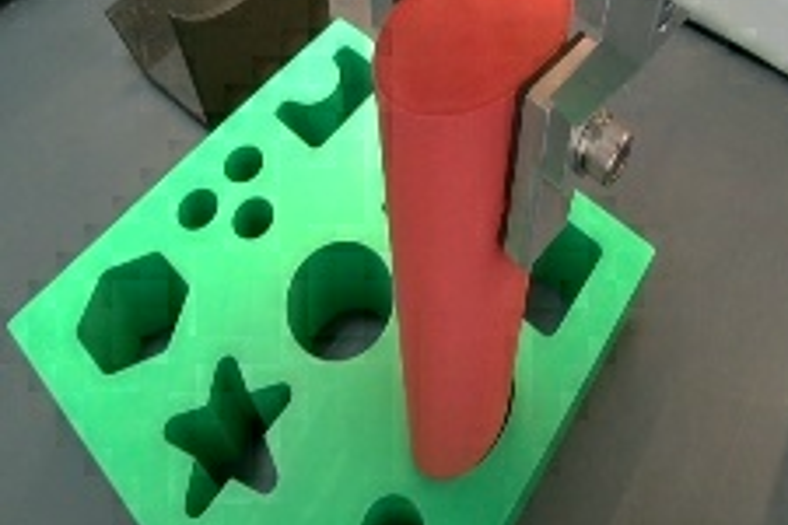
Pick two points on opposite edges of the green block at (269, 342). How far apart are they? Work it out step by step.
Physical size ≈ 23.2 cm
Edge pixels: (112, 228), (513, 521)
Size in the image = sqrt((513 - 112)^2 + (521 - 228)^2) = 497 px
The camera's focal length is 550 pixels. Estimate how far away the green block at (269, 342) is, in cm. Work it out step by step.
Distance = focal length * physical size / size in the image = 550 * 23.2 / 497 = 25.7 cm
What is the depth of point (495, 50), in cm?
11.7
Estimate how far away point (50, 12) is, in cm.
44.5
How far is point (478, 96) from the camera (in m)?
0.110
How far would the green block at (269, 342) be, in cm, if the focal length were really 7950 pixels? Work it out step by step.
Distance = focal length * physical size / size in the image = 7950 * 23.2 / 497 = 371.1 cm
